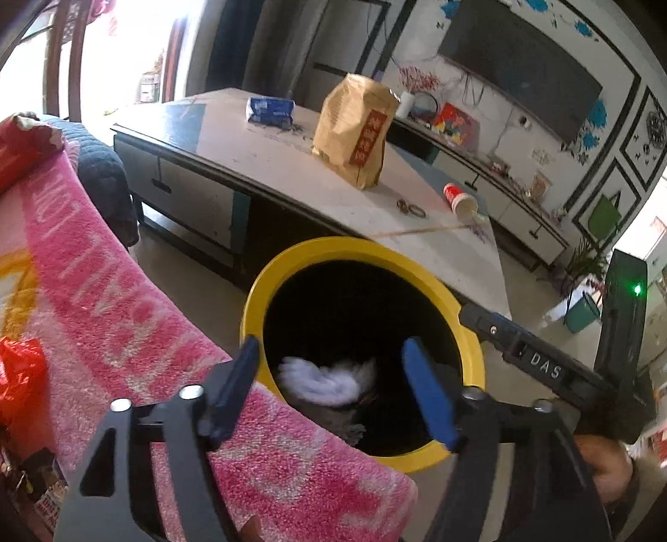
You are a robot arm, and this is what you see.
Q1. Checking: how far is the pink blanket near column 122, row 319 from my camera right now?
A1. around 12.5 centimeters

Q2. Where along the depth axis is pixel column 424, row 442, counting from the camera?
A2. around 20.4 centimeters

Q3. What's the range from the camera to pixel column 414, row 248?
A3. around 52.5 centimeters

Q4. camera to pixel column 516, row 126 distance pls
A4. around 142.6 centimeters

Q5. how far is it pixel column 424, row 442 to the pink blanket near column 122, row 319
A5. around 27.3 centimeters

